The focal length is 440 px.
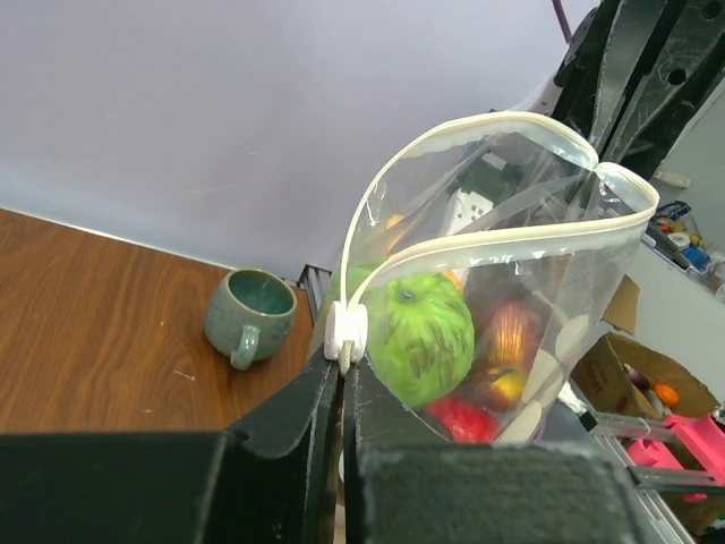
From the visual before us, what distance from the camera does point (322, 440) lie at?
0.08 meters

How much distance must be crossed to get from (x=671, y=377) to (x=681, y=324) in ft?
2.56

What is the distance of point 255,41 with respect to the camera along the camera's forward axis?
569mm

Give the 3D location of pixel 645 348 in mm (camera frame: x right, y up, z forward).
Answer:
(910, -241, 1445)

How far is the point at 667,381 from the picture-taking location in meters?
1.49

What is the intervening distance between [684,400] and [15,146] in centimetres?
184.4

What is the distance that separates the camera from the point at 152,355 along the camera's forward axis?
49.0 centimetres

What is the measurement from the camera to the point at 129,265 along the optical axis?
1.918 ft

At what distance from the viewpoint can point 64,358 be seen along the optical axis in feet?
1.43

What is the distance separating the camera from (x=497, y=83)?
0.67m

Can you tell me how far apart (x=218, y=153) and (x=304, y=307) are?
265mm

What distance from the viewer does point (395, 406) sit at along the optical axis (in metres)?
0.09

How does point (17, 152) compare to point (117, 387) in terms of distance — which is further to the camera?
point (17, 152)

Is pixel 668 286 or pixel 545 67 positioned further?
pixel 668 286

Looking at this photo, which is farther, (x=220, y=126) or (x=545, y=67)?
(x=545, y=67)

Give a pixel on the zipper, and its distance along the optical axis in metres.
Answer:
(510, 240), 0.159 metres

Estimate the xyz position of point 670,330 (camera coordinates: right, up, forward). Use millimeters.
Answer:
(1466, -267, 2133)

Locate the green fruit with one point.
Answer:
[421, 329]

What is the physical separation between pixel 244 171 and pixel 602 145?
549 mm
